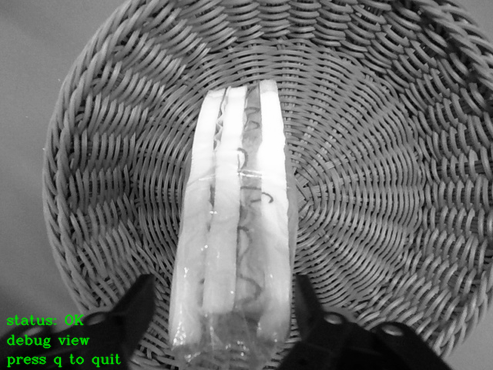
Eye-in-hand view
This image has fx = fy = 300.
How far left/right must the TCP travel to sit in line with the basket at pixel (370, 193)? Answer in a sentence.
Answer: The lateral move that lines the hand up with the basket at pixel (370, 193) is 0.10 metres to the right.
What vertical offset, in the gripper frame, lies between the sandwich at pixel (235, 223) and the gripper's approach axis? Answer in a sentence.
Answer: To line the gripper up with the sandwich at pixel (235, 223) in its own frame, it must move 0.04 metres up.
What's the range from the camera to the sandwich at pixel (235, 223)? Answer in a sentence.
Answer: The sandwich at pixel (235, 223) sits 0.13 metres from the camera.
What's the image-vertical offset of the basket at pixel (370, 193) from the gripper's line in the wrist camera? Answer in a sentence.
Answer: In end-effector coordinates, the vertical delta from the gripper's pointing axis to the basket at pixel (370, 193) is 0.04 metres up.
